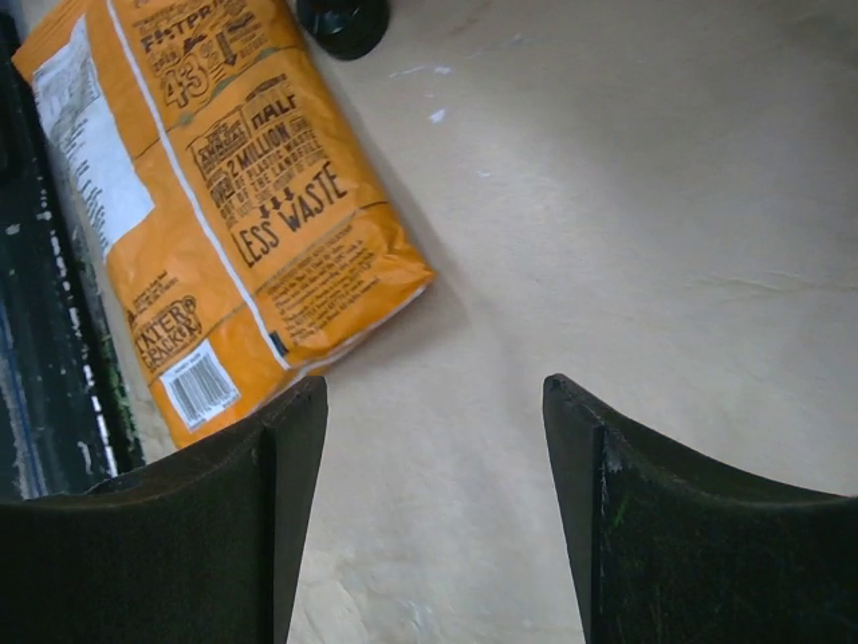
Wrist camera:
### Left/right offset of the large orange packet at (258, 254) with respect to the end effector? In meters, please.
left 0.081

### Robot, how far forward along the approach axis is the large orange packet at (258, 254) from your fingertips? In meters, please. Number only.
0.096

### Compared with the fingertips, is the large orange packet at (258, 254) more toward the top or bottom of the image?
top

